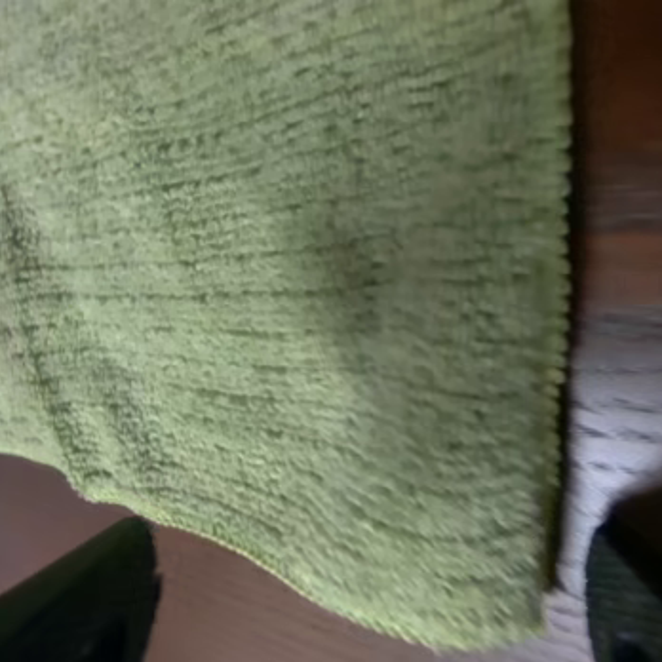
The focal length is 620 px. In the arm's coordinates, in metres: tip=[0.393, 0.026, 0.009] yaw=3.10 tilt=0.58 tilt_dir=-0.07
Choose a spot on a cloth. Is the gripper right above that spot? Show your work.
Cloth: at (193, 210)
Spot straight below the gripper: (413, 514)
Offset right in the image ≈ -0.054 m
Offset up in the image ≈ 0.045 m
Image right, in the arm's axes = (cos(yaw), sin(yaw)) = (cos(3.10), sin(3.10)) = (-0.999, 0.042)
Image up, in the arm's axes = (-sin(yaw), cos(yaw)) = (-0.042, -0.999)
Move = offset right × image right + offset up × image up = -0.054 × (-0.999, 0.042) + 0.045 × (-0.042, -0.999) = (0.052, -0.047) m
Goal = tip + move = (0.393, 0.026) + (0.052, -0.047) = (0.445, -0.021) m
Distance to move = √(0.052² + (-0.047)²) = 0.070 m
Lined up (within 0.02 m)? 0.070 ≥ 0.02, so no
